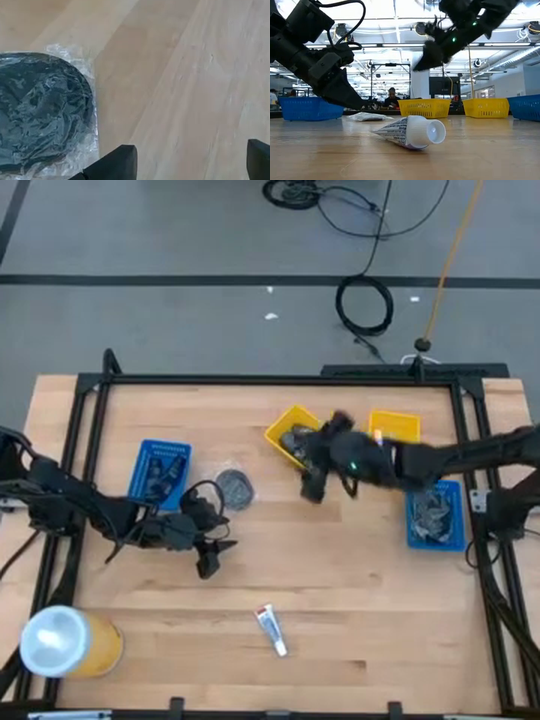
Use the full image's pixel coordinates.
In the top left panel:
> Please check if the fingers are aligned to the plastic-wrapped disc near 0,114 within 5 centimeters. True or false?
false
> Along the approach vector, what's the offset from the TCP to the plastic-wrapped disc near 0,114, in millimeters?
I'd say 30 millimeters.
